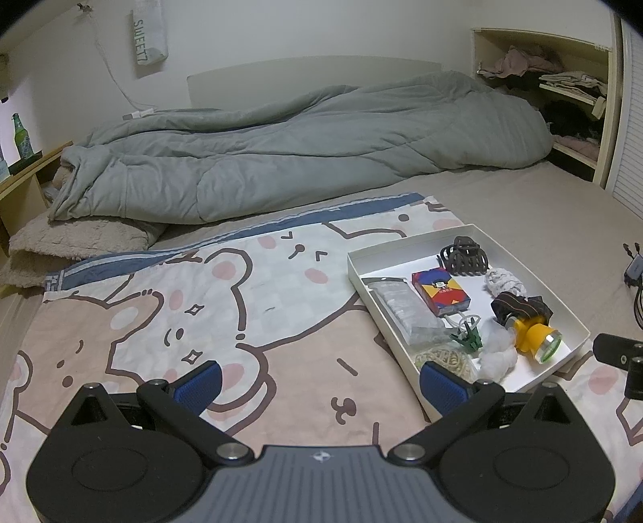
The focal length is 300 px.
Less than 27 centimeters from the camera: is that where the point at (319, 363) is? no
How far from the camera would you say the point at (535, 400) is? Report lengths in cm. 7 centimeters
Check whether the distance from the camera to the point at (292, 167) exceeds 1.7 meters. no
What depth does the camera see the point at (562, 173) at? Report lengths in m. 0.87 meters
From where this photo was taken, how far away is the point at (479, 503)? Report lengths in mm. 40 millimeters
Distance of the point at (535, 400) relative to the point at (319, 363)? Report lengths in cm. 33 centimeters
